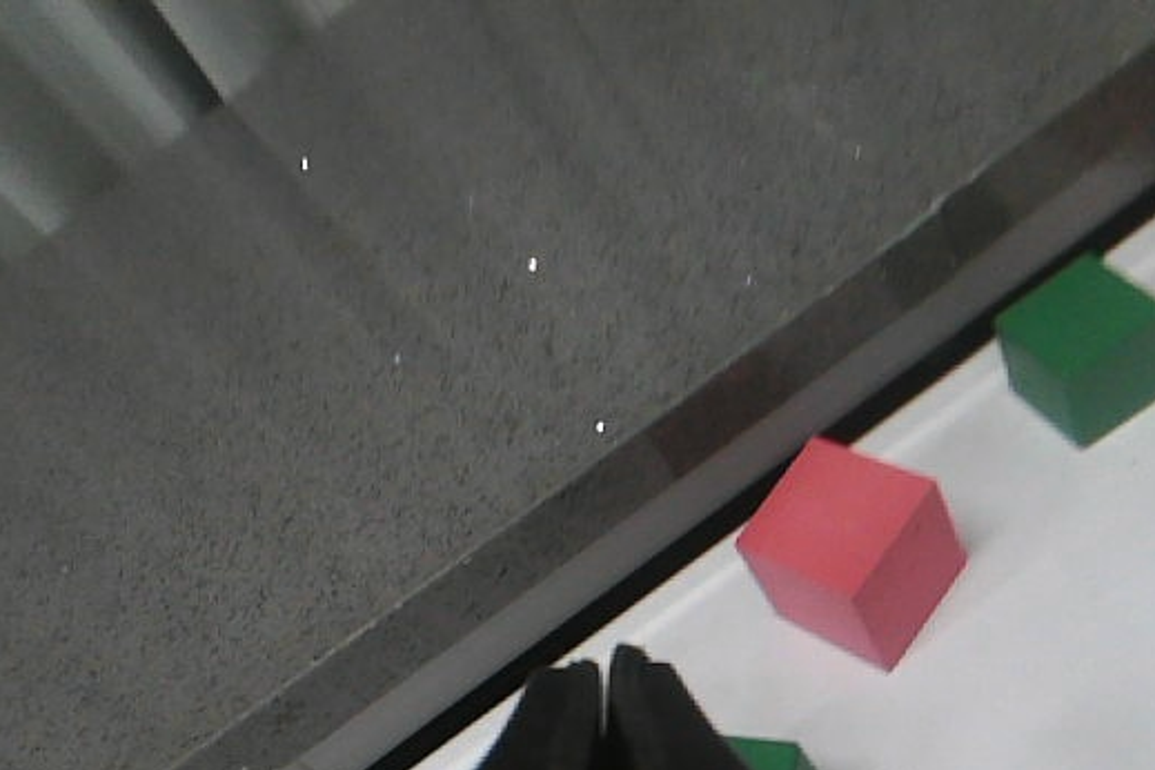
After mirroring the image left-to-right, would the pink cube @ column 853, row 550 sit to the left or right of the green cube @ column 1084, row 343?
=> right
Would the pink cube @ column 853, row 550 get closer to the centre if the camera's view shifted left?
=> no
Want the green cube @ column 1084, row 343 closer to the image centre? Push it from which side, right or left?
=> right
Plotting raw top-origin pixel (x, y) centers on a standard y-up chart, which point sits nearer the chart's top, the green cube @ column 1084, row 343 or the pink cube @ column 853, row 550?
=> the pink cube
